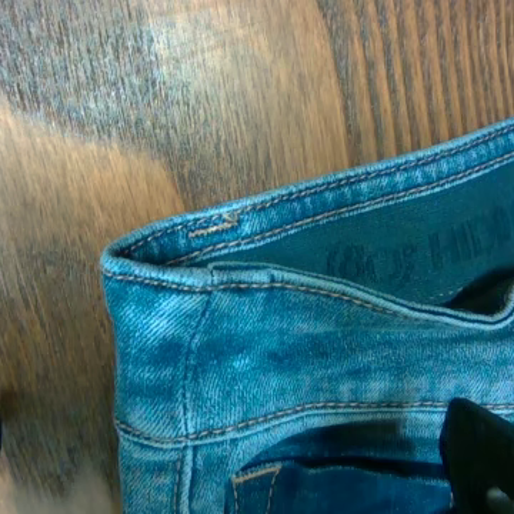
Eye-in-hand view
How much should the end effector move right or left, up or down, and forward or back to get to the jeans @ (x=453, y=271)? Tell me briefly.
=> About 62 millimetres right, 15 millimetres up and 38 millimetres forward.
